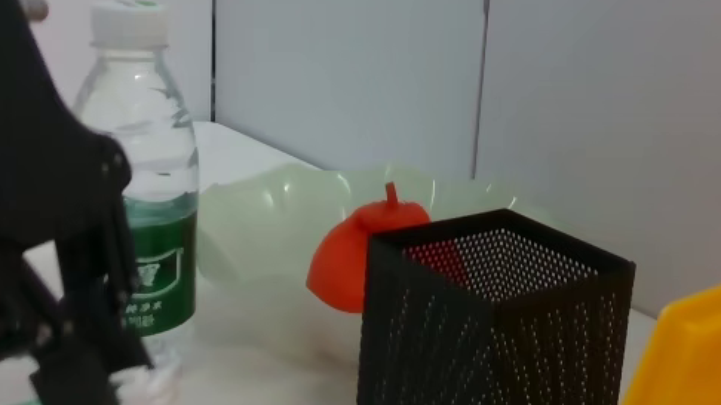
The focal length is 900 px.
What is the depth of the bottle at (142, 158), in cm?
41.7
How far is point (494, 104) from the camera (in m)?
0.630
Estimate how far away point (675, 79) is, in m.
0.517
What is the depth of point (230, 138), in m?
0.875
